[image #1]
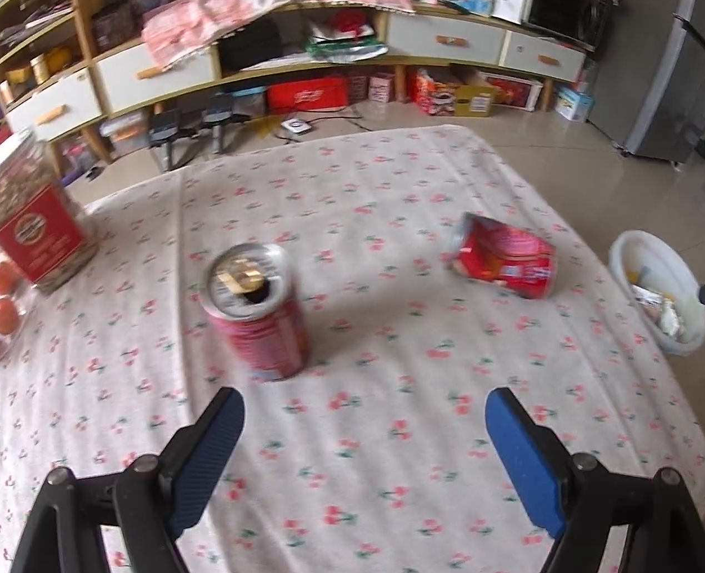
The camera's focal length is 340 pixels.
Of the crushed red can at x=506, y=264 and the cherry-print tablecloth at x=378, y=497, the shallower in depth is the cherry-print tablecloth.
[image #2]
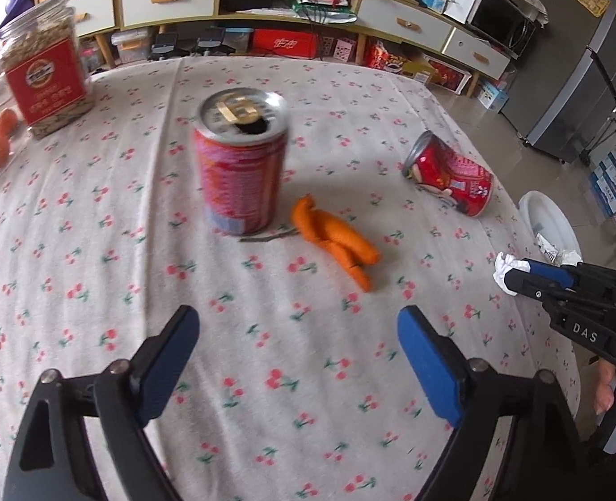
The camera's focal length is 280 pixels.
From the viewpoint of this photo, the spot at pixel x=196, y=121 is 11.2 cm away.
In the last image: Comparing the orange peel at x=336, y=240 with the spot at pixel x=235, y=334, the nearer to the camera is the spot at pixel x=235, y=334.
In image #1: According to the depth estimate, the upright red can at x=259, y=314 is 15.6 cm from the camera.
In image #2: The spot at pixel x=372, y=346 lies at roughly 16.5 cm from the camera.
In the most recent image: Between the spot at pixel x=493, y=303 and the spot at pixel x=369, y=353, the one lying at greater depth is the spot at pixel x=493, y=303.
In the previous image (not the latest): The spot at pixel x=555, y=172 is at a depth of 96.3 cm.
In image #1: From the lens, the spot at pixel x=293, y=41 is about 95.0 cm away.
